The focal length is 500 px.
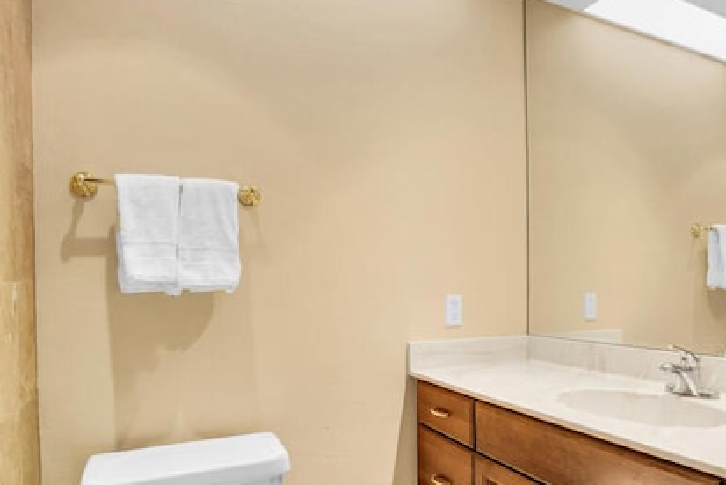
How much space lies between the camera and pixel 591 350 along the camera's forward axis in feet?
5.75

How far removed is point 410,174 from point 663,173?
2.88 feet

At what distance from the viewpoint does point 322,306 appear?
171 centimetres

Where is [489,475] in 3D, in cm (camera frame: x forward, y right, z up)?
(135, 37, -67)

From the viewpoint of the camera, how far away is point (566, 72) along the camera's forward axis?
2.01 metres

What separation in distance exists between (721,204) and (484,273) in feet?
2.75

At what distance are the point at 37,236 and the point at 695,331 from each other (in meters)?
1.92

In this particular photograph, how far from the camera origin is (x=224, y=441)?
57.5 inches

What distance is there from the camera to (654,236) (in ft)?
5.44

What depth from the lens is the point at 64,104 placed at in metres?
1.52

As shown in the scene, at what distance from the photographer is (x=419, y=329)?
1.82 meters

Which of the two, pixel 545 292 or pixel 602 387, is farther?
pixel 545 292

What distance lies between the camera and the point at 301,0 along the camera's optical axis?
70.7 inches

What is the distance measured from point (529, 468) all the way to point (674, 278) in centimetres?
85

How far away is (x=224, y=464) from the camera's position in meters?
1.29

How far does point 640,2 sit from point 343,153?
1.16 metres

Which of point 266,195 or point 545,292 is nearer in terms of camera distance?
point 266,195

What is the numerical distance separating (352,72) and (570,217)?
39.1 inches

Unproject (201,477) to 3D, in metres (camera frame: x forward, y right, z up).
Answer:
(1.26, -0.40, -0.59)

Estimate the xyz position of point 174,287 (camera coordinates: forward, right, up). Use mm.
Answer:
(1444, -504, -130)
